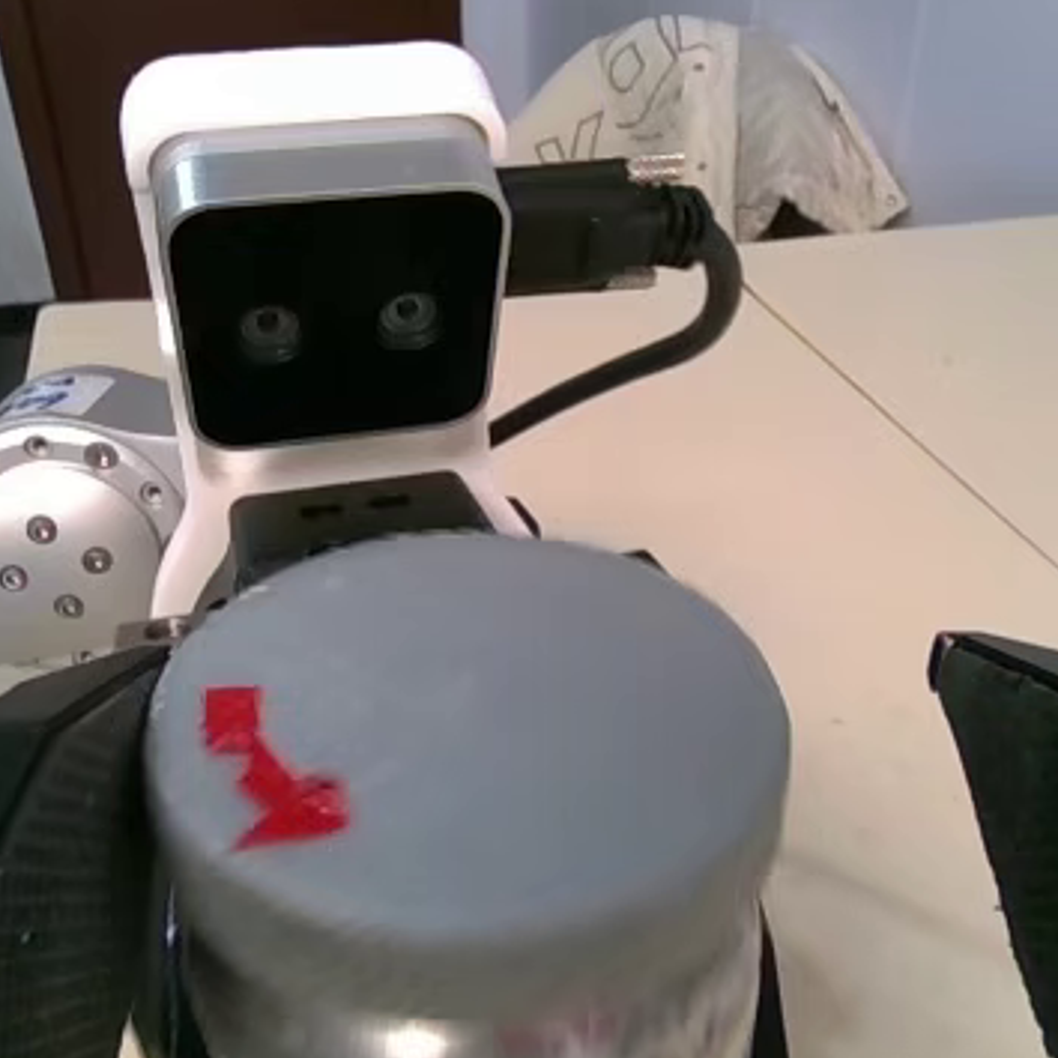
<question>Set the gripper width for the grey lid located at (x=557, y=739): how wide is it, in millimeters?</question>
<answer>Around 44 mm.</answer>
